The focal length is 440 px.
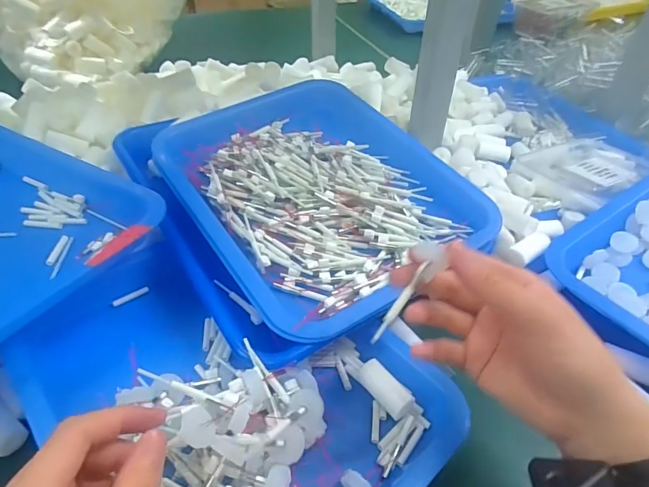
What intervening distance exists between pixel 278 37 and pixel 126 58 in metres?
1.33

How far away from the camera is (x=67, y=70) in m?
0.64

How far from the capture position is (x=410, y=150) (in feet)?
1.44

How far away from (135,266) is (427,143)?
33.2cm

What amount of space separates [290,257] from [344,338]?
0.260 feet

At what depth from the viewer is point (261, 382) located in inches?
10.76

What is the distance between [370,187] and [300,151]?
0.251ft

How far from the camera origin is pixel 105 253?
1.005ft

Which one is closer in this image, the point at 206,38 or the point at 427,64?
the point at 427,64

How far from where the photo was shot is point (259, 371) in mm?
277

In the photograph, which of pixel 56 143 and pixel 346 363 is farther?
pixel 56 143

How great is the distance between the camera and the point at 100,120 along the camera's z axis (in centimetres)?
49.3

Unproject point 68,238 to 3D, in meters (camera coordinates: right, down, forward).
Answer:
(-0.207, -0.004, 0.355)

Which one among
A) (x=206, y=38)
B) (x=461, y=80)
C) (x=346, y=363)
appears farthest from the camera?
(x=206, y=38)

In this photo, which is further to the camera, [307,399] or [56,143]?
[56,143]

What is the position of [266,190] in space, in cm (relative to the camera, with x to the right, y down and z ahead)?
(-5.2, -4.8, 39.2)

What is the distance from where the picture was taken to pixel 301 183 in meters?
0.40

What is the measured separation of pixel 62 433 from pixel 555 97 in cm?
70.6

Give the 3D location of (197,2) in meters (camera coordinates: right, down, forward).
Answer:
(-0.615, -1.167, 2.120)

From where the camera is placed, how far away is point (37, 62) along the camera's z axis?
63.4 centimetres

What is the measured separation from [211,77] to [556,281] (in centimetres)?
48.9

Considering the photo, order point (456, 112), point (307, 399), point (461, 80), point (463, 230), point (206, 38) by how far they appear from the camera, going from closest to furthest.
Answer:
point (307, 399) → point (463, 230) → point (456, 112) → point (461, 80) → point (206, 38)

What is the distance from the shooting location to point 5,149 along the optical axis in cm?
44.1
